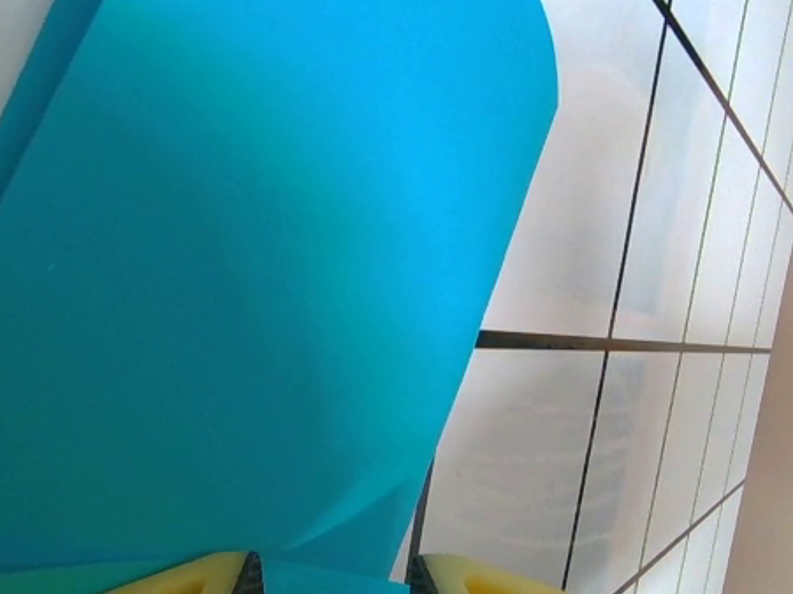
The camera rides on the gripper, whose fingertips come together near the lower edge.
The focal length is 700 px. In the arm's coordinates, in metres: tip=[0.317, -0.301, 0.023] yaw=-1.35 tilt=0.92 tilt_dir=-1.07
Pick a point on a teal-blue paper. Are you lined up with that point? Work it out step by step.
Teal-blue paper: at (185, 343)
Where the gripper would land if it went straight down: (260, 549)
Error right in the image ≈ -0.012 m
Error up in the image ≈ 0.033 m
Image right, in the arm's axes = (cos(yaw), sin(yaw)) = (cos(-1.35), sin(-1.35)) = (0.219, -0.976)
Image up, in the arm's axes = (-sin(yaw), cos(yaw)) = (0.976, 0.219)
Move = error right · image right + error up · image up = -0.012 · (0.219, -0.976) + 0.033 · (0.976, 0.219) = (0.030, 0.019) m
Target = tip + move = (0.317, -0.301) + (0.030, 0.019) = (0.347, -0.282) m
Distance to move = √(0.030² + 0.019²) = 0.036 m
Lined up (within 0.02 m)? 0.036 ≥ 0.02, so no
